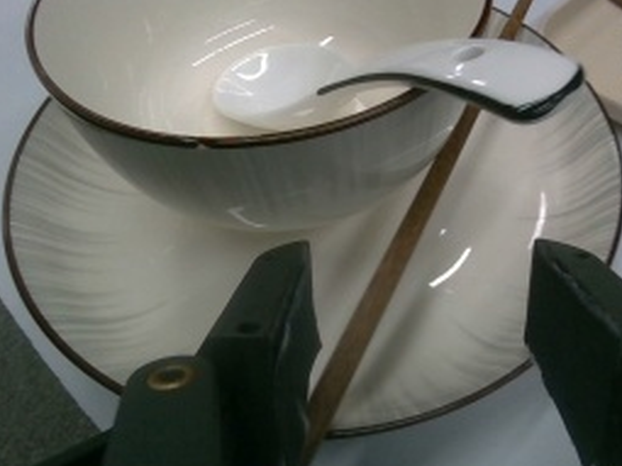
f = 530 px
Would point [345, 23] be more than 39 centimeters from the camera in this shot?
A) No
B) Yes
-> A) No
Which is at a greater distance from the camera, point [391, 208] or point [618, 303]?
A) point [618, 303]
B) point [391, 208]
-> B) point [391, 208]
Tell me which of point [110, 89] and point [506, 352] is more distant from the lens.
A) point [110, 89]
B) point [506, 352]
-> A) point [110, 89]
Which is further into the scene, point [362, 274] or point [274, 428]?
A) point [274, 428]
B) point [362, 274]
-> B) point [362, 274]
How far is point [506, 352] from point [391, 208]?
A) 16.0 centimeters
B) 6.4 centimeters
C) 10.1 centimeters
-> B) 6.4 centimeters
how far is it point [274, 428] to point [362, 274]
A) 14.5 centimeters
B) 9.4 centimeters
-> B) 9.4 centimeters
